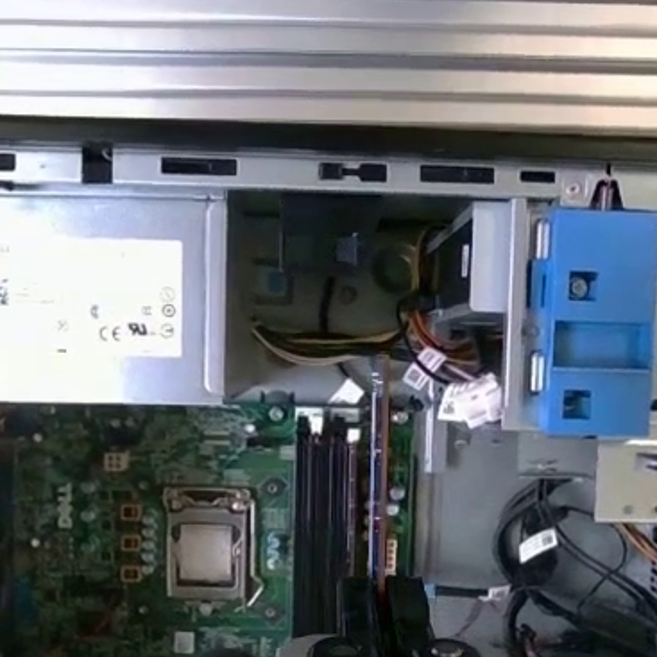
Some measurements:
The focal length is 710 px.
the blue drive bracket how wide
0.045 metres.
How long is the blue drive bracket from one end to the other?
0.081 metres.
